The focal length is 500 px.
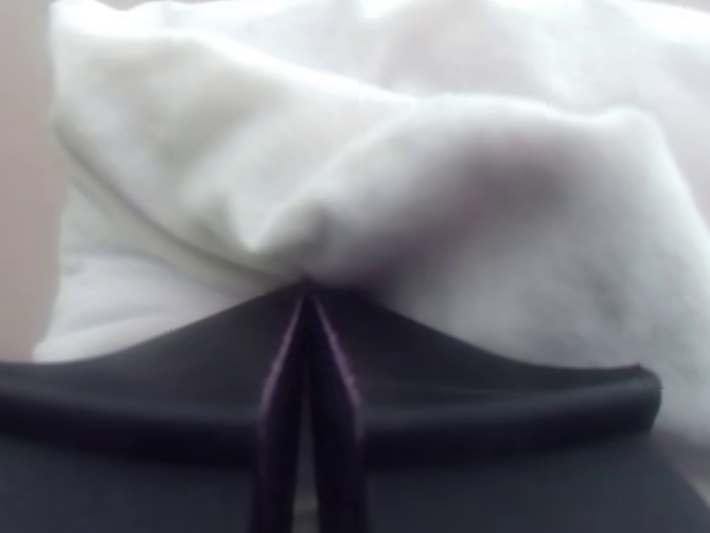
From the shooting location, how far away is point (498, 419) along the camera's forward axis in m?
0.043

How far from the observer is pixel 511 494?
0.040 meters

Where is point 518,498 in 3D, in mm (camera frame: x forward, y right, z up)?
(40, 15, -21)

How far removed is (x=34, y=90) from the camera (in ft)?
0.425

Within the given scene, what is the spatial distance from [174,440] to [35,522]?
0.050ft

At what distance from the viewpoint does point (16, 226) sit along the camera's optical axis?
0.134 meters

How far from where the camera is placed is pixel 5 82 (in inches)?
5.44

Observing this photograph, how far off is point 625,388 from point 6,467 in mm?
59

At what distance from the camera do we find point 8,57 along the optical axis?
138mm

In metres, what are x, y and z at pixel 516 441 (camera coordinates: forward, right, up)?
(0.043, 0.015, -0.017)

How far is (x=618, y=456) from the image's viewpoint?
43mm

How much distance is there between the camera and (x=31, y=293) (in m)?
0.132

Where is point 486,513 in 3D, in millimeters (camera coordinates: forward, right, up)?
(38, 11, -22)

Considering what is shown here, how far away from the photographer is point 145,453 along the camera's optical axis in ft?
0.134
